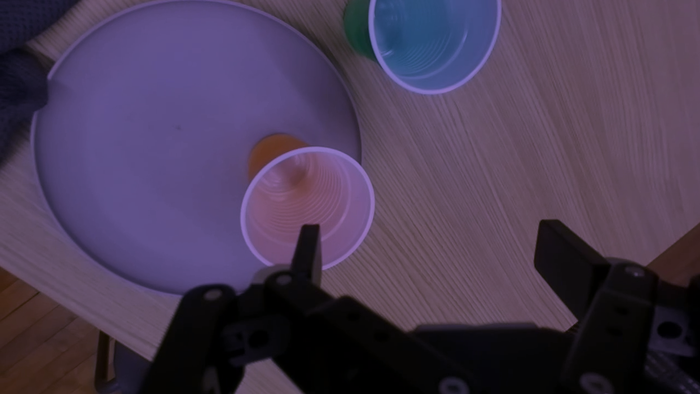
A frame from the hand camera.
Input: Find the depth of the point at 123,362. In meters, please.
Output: 0.711 metres.
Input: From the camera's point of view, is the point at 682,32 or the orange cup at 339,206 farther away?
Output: The point at 682,32.
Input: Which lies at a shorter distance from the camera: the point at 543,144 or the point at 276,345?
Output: The point at 276,345.
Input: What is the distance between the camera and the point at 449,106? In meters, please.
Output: 0.405 metres.
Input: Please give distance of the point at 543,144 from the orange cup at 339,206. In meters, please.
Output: 0.277 metres.
